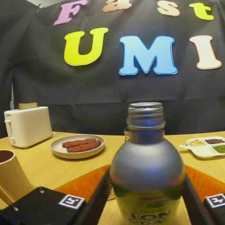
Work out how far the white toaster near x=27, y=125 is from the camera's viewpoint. 50.4 cm
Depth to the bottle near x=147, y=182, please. 8.5 cm
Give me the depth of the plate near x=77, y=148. 44.1 cm
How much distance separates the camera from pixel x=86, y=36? 78.3 cm
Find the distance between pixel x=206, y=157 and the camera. 30.7 cm
